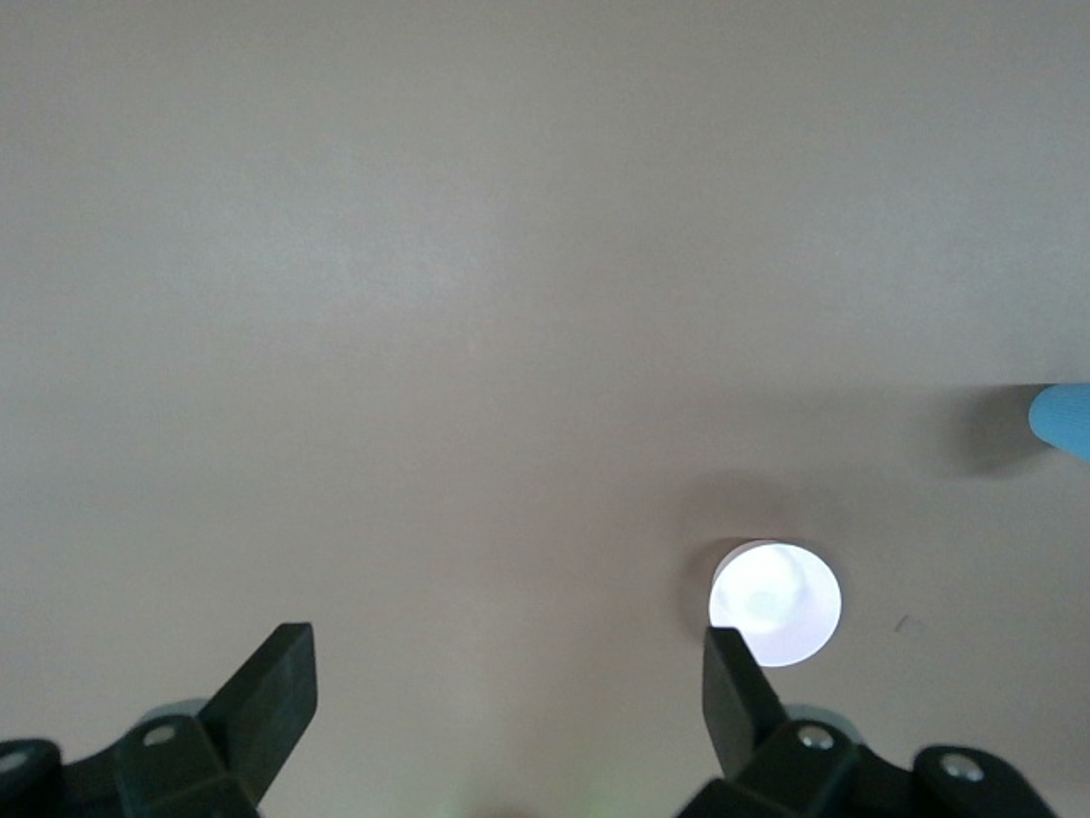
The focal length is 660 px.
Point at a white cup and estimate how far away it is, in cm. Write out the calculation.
Location: (775, 604)
Endpoints: (726, 559), (826, 641)
Size in the image = √((826 - 726)² + (641 - 559)²) = 129 px
Actual size ≈ 12.6 cm
Depth = focal length · actual size / size in the image = 660 · 12.6 / 129 = 64.5 cm
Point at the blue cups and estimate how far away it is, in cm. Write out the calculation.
Location: (1065, 421)
Endpoints: (1059, 385), (1059, 449)
Size in the image = 449 - 385 = 64 px
Actual size ≈ 5.8 cm
Depth = focal length · actual size / size in the image = 660 · 5.8 / 64 = 59.8 cm
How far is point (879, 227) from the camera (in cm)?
58.5
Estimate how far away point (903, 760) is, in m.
0.667
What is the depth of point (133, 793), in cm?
9.5
